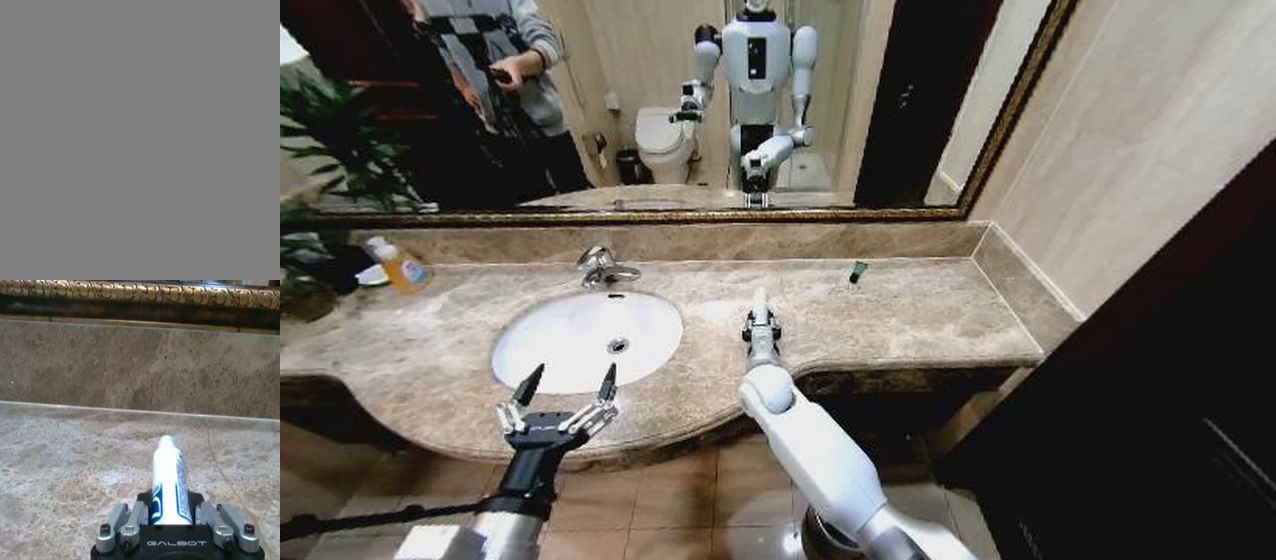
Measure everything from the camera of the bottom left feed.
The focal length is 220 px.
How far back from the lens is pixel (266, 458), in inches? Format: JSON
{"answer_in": 11.9}
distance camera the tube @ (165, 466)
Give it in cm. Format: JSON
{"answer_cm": 21.4}
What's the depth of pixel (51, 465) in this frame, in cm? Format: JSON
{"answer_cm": 29.1}
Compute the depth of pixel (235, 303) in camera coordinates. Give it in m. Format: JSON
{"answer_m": 0.360}
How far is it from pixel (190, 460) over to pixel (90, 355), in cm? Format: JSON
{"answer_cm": 24.6}
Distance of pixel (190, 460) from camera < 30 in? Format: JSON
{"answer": true}
